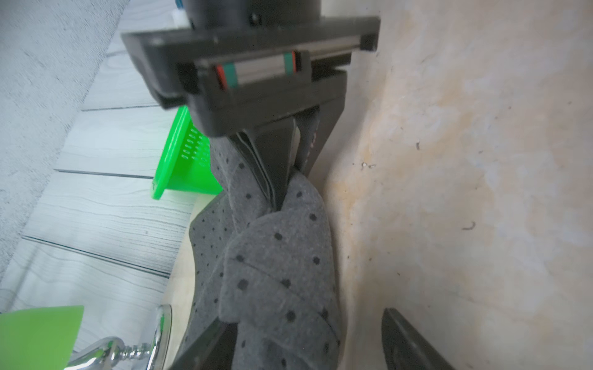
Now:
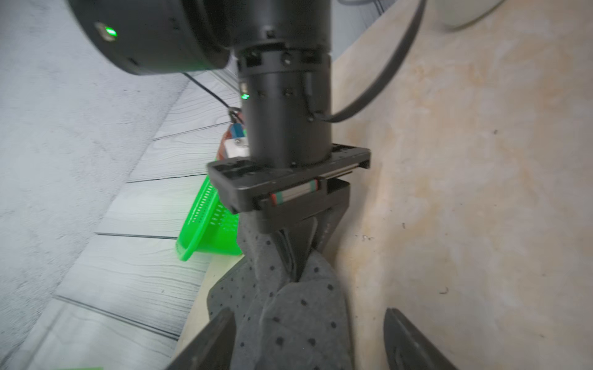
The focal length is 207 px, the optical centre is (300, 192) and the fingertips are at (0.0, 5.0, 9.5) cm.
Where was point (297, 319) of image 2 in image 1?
[268, 256]
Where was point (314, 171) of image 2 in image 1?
[290, 33]
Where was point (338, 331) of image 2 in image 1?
[322, 268]
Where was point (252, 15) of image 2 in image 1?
out of view
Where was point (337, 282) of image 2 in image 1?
[323, 213]
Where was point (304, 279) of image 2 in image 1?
[284, 207]
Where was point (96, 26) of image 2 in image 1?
out of view
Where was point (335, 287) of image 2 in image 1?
[320, 217]
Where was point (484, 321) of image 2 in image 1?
[526, 263]
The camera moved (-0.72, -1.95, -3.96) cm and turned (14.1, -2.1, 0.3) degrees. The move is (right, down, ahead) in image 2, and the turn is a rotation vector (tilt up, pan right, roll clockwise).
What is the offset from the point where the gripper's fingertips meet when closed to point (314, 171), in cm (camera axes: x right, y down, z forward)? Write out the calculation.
Match in image 1: (290, 33)
Lens distortion: small
Without the rotation = (290, 33) rotated by (-14.1, 2.1, -0.3) degrees = (298, 102)
Parallax in y = 102 - 171 = -69 px
Pixels from centre = 102 - 192 = -90 px
Depth = (focal length × move down - pixels from centre × move ahead) / parallax = (207 × (-1.95) - (-90) × (-3.96)) / (-69) = (-403.65 - 356.4) / (-69) = -760.05 / (-69) = 11.0 cm
Right of the camera = (x - centre x) × depth / focal length = (314 - 300) × 11.0 / 207 = 0.7 cm
Down from the camera = (y - centre y) × depth / focal length = (171 - 192) × 11.0 / 207 = -1.1 cm
From the fingertips = (right, down, depth) - fingertips = (0.7, -1.1, 11.0) - (0.0, 5.0, 9.5) = (0.7, -6.1, 1.5) cm
If I closed now, would that point be between the fingertips? no
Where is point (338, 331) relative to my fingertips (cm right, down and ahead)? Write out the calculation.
Match in image 1: (322, 268)
Lens distortion: small, but non-square pixels can throw off triangulation
Estimated depth ≈ 13.4 cm
Right of the camera ≈ 2.5 cm
Down from the camera ≈ 8.4 cm
From the fingertips = (right, down, depth) - fingertips = (2.5, 8.4, 13.4) - (0.0, 5.0, 9.5) = (2.5, 3.4, 3.9) cm
If I closed now, would that point be between the fingertips? no
